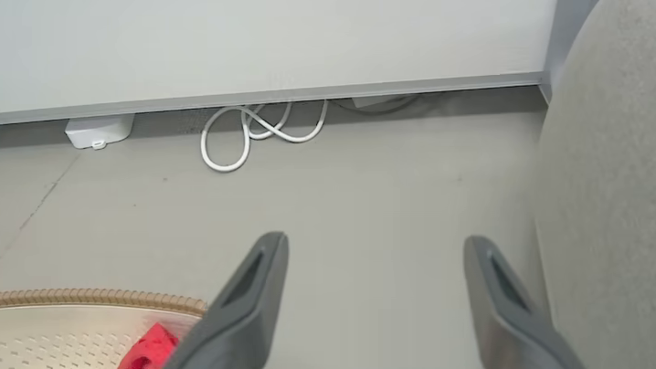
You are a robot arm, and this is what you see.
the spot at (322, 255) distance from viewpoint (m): 0.539
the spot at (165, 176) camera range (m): 0.691
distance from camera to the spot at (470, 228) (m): 0.528
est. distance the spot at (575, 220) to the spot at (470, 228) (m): 0.266
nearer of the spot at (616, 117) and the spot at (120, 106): spot at (616, 117)
